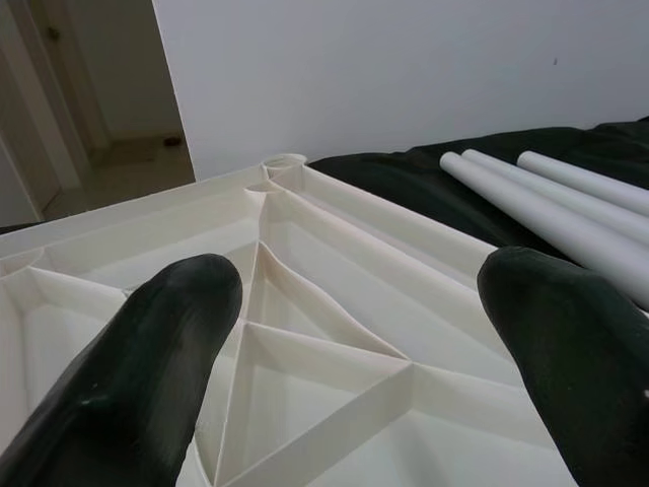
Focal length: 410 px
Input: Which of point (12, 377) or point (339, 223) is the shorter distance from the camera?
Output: point (12, 377)
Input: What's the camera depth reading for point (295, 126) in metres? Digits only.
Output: 0.544
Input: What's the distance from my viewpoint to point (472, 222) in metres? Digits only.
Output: 0.387
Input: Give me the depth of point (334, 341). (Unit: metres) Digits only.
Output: 0.250
